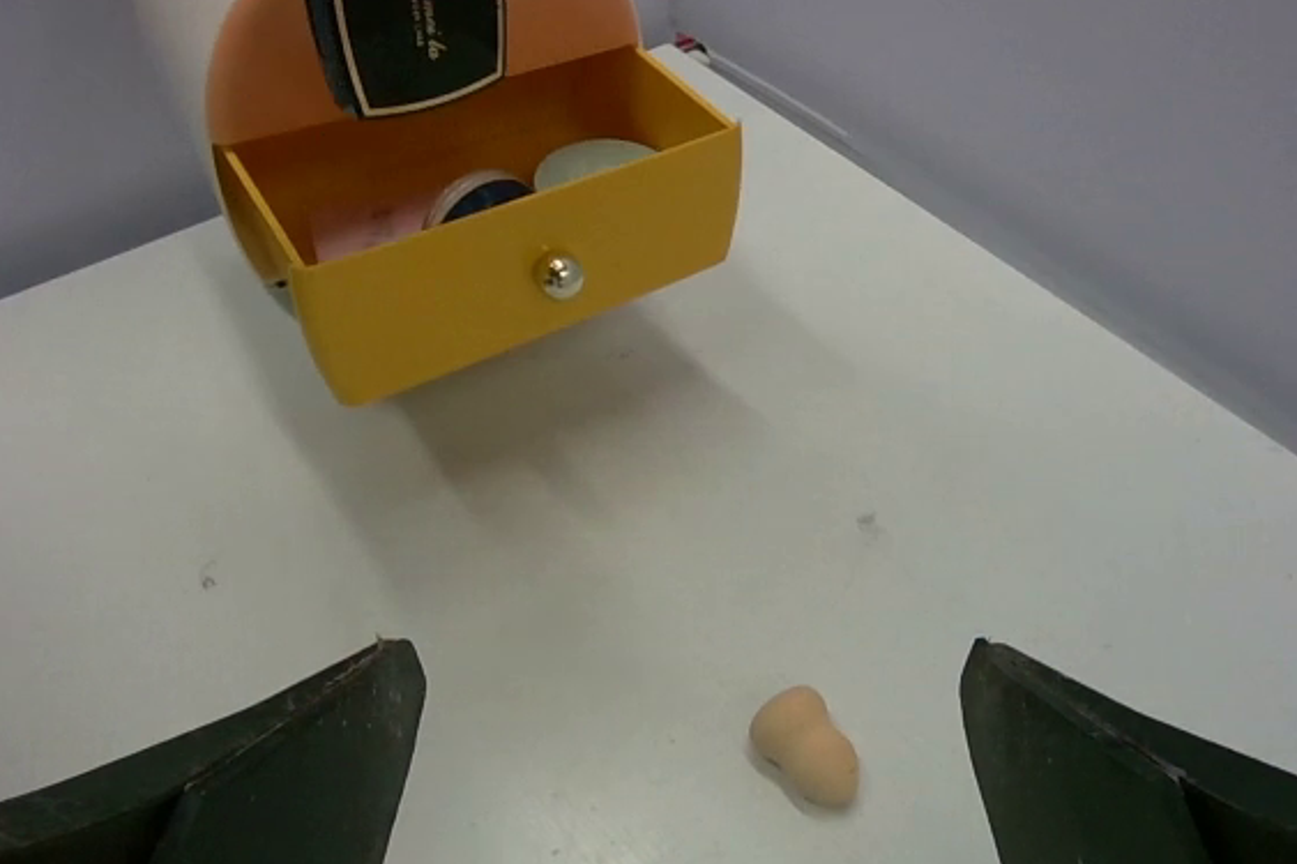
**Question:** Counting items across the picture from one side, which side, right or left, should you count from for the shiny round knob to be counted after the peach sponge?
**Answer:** right

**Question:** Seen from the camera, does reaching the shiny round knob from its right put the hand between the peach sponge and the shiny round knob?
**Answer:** yes

